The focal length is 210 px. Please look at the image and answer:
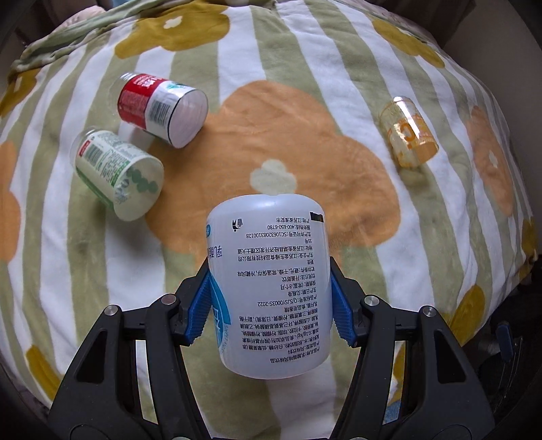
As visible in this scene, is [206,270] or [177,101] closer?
[206,270]

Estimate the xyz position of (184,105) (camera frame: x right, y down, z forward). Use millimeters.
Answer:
(-78, -93, 162)

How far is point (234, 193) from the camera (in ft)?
0.65

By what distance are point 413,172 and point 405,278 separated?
0.14 metres

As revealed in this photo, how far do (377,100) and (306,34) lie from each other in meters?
0.18

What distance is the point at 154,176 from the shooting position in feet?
0.54

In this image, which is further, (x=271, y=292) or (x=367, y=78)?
(x=367, y=78)

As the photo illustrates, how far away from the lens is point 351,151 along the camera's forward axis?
219 millimetres

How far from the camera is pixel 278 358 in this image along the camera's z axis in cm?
6.8

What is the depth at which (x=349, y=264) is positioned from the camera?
18.5 centimetres

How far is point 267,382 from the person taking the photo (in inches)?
5.66

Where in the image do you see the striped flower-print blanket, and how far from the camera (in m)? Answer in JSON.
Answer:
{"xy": [339, 190], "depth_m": 0.204}

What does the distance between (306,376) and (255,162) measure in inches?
8.58

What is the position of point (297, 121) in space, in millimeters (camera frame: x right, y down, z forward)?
(31, -100, 227)

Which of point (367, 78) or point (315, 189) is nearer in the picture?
point (315, 189)

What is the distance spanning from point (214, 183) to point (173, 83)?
0.11 metres

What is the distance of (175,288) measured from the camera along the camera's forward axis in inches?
6.30

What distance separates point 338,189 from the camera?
204 millimetres
